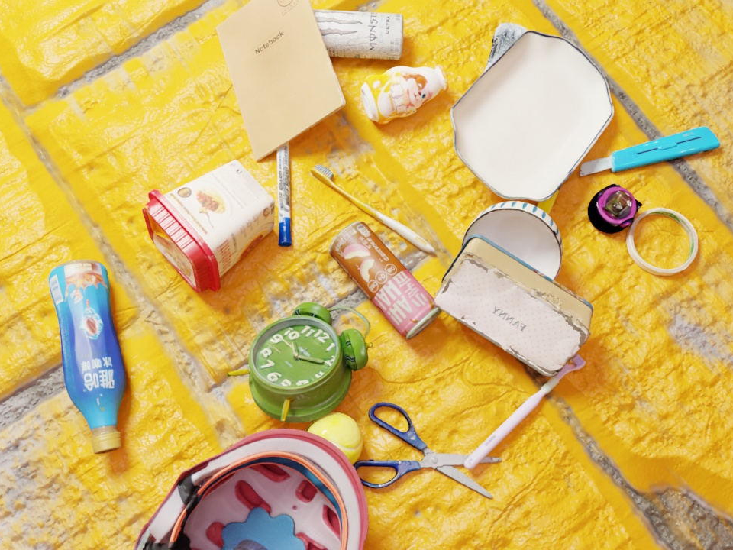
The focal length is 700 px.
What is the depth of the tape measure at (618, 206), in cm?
87.0
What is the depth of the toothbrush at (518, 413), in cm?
80.6
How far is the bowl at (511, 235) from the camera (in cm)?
83.0
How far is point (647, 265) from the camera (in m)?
0.866
